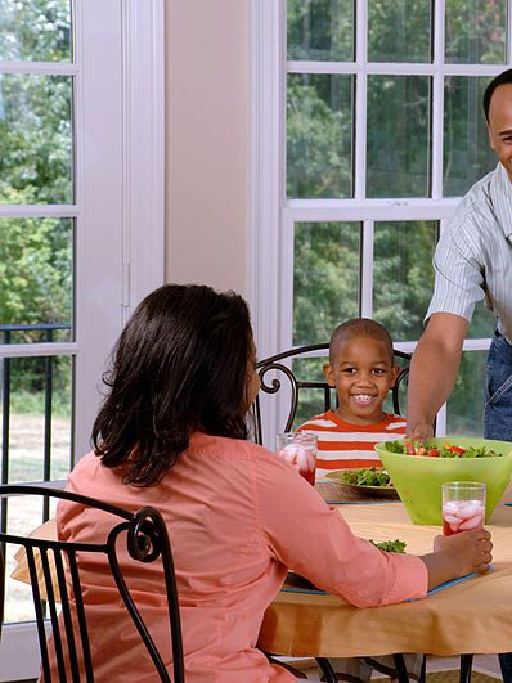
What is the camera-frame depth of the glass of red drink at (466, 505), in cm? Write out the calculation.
Opposite edges: (457, 481), (457, 533)
Physical span across the line of sight ≈ 8.7 cm
Apparent span = 533 − 481 = 52 px
Focal length ≈ 2340 px
Depth = focal length × physical span / apparent span = 2340 × 8.7 / 52 = 391.5 cm
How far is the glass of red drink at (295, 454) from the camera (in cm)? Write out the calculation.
Opposite edges: (311, 432), (311, 484)
Physical span across the line of sight ≈ 10.0 cm
Apparent span = 484 − 432 = 52 px
Depth = focal length × physical span / apparent span = 2340 × 10.0 / 52 = 450.0 cm
